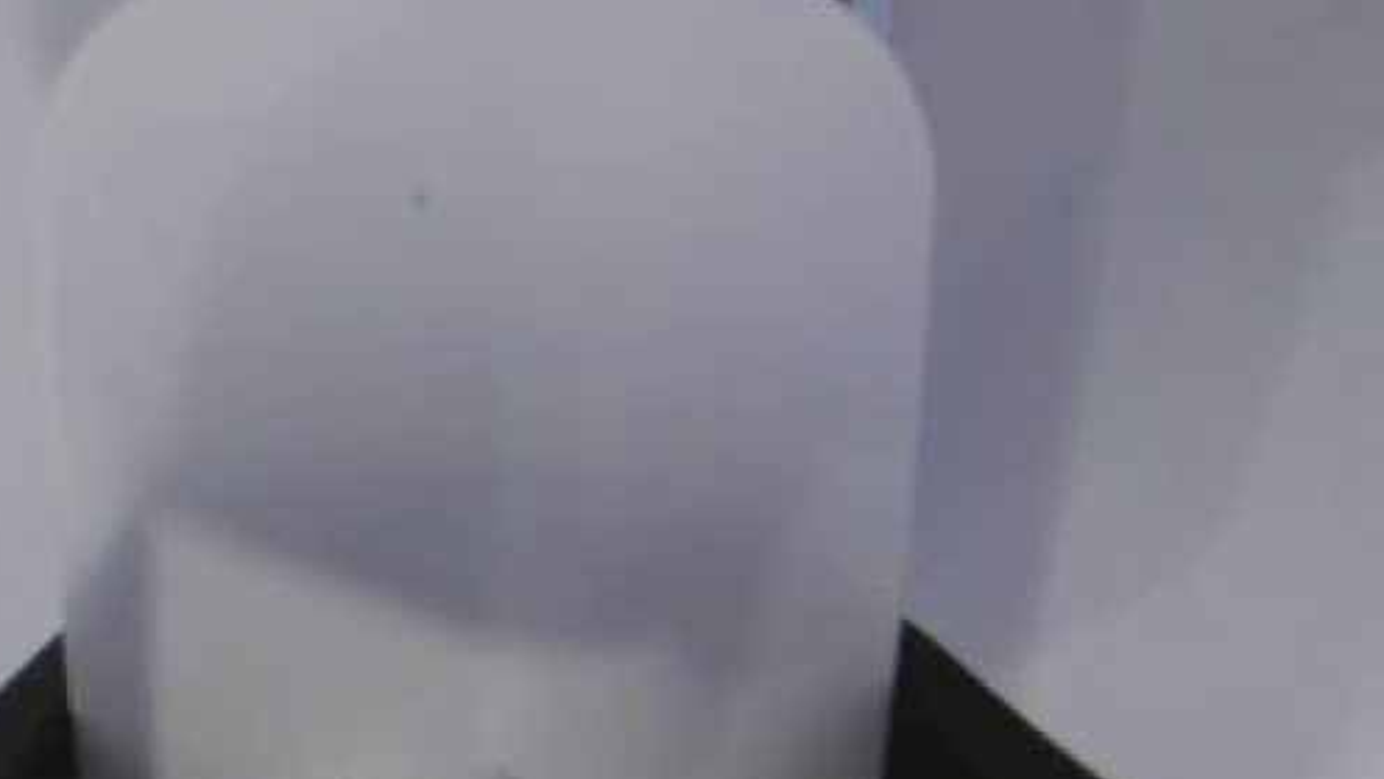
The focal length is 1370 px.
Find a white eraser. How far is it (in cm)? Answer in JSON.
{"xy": [478, 353], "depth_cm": 9.5}
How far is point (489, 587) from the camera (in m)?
0.099
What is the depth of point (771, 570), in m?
0.101
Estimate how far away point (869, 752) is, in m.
0.104
